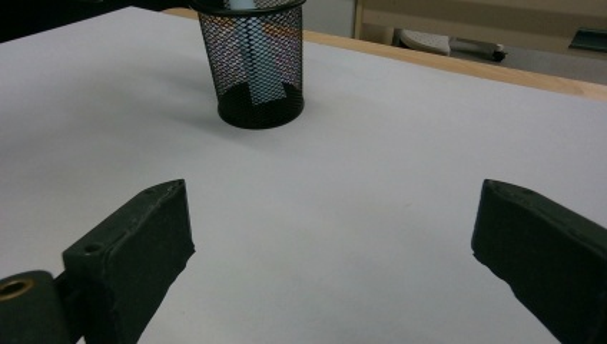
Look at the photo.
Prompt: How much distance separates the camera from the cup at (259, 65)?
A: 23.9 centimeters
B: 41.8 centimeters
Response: A

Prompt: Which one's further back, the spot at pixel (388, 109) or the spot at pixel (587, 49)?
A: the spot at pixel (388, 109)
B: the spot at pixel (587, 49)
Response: B

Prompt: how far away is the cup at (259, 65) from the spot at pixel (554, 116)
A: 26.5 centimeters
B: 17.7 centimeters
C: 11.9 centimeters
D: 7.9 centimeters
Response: A

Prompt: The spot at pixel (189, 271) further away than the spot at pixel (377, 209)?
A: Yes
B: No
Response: B

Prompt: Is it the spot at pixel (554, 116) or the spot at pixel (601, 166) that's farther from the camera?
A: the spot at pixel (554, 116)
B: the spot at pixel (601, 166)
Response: A

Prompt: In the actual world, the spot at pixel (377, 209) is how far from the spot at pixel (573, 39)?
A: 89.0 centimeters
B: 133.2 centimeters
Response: B

